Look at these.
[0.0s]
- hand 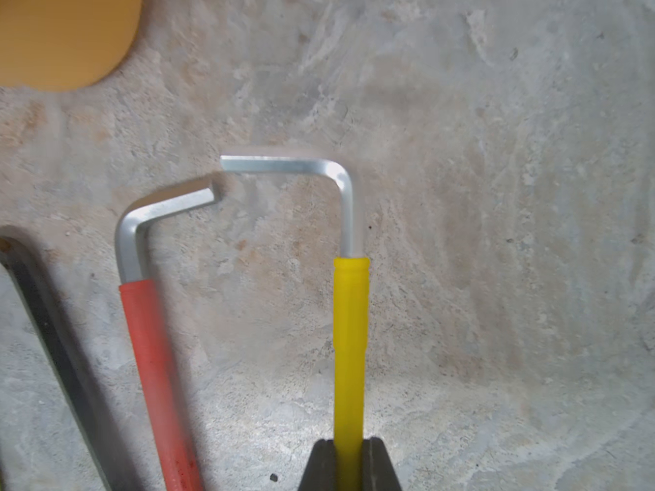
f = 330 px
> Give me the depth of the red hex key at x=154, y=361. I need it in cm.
15.4cm.
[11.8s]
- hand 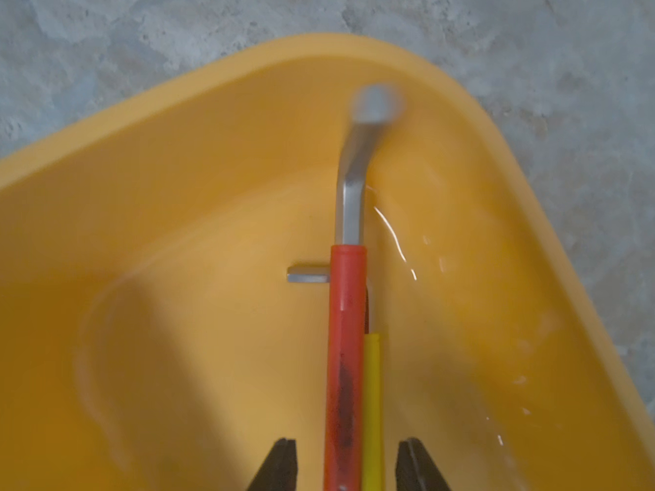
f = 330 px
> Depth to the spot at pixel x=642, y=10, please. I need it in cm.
17.9cm.
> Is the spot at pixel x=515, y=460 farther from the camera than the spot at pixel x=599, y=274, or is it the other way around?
The spot at pixel x=599, y=274.
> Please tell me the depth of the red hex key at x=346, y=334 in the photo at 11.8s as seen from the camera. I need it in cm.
12.0cm.
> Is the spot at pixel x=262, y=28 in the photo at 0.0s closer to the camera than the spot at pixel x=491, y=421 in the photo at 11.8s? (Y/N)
N.
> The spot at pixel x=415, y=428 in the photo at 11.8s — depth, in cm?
13.7cm.
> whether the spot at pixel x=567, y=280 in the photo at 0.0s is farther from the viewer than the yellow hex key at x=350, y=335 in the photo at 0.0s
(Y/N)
Y.
